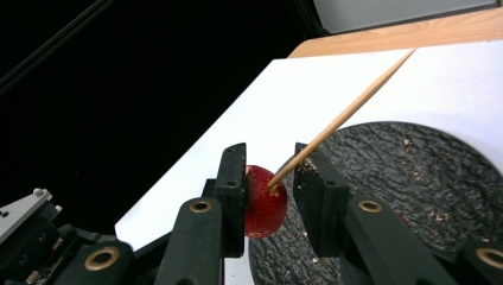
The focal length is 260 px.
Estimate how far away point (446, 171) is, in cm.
19.9
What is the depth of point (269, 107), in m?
0.47
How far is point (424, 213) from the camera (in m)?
0.19
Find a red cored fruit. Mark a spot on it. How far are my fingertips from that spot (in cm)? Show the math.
Where the fingertips would meet: at (271, 157), depth ≈ 11.2 cm
Red cored fruit: at (267, 201), depth ≈ 9.0 cm
Ahead = object depth − fingertip depth = 9.0 − 11.2 = -2.2 cm
Right of the fingertips ≈ -0.3 cm
Down from the fingertips ≈ 1.4 cm
Distance = √(ahead² + right² + down²) = √((-2.2)² + (-0.3)² + 1.4²) = 2.6 cm
